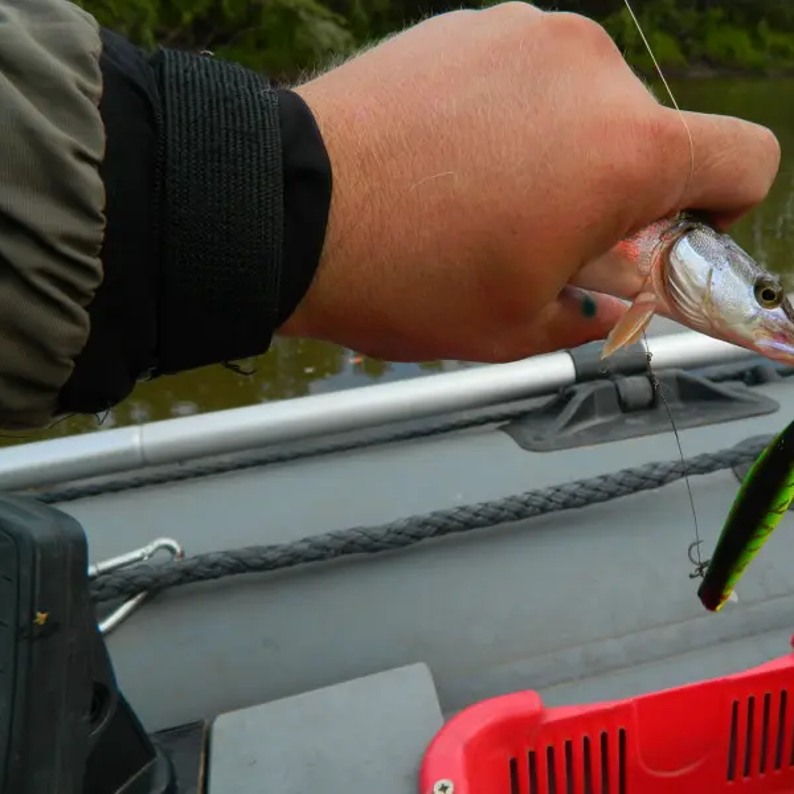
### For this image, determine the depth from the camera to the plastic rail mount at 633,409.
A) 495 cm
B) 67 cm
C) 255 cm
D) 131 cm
B)

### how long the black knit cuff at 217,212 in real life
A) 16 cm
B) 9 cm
B)

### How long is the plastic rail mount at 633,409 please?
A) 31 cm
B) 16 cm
B)

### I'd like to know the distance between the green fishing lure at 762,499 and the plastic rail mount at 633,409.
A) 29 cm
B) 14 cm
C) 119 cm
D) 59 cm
A)

